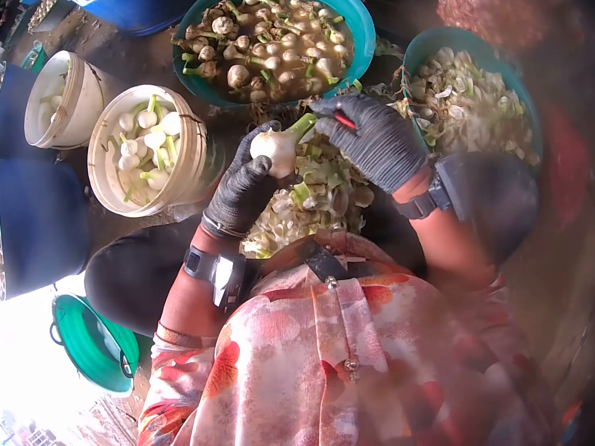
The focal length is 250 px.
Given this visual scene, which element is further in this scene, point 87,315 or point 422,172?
point 87,315

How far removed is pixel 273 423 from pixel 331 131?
0.924 feet

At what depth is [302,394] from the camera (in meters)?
0.151

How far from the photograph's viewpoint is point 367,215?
63.5cm

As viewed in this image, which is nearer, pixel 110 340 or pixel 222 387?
pixel 222 387

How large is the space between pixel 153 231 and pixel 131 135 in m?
0.293

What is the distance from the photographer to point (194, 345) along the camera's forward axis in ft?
0.906

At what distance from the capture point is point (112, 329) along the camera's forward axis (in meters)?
0.678

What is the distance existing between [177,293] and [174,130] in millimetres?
382

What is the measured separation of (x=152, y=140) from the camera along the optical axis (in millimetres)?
467

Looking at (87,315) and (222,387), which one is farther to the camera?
(87,315)

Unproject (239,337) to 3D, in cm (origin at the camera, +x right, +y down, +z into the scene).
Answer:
(-5.1, 10.6, 20.8)

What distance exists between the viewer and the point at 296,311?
217 millimetres

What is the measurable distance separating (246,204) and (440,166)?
0.228m

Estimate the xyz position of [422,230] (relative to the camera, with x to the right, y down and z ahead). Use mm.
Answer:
(151, 9, 273)

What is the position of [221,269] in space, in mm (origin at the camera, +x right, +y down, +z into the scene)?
(-88, 55, 279)

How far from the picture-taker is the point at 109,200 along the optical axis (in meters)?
0.449

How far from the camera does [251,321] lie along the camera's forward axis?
0.218 m

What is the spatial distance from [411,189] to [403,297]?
11.4 centimetres

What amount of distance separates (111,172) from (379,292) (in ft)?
2.088

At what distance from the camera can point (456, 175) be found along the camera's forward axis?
0.697ft

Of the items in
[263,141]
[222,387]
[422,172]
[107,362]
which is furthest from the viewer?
[107,362]

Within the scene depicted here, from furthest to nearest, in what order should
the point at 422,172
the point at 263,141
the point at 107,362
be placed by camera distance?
1. the point at 107,362
2. the point at 263,141
3. the point at 422,172
